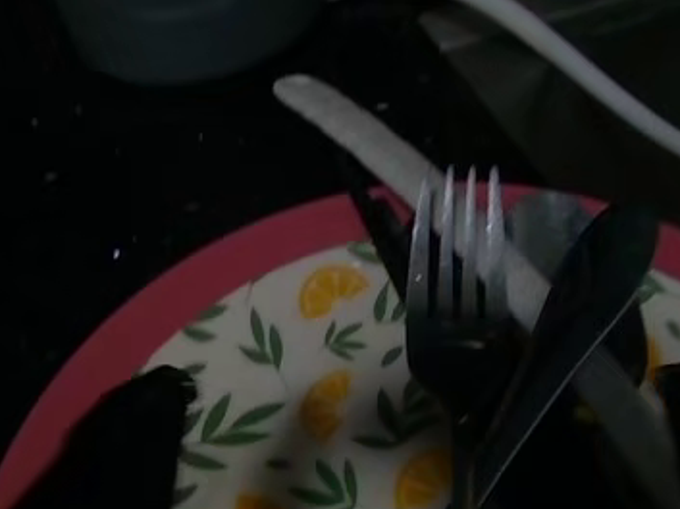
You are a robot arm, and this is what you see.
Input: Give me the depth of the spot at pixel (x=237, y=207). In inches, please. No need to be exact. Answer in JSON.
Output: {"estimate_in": 10}
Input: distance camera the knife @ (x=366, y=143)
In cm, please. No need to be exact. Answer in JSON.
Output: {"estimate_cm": 24}
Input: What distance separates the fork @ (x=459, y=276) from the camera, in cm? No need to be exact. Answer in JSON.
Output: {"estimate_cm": 19}
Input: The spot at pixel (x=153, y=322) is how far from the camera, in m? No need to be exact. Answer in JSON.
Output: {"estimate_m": 0.21}
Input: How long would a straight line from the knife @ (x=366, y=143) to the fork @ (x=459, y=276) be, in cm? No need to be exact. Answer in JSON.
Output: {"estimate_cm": 6}
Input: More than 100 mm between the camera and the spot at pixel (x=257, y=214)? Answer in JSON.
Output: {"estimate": true}
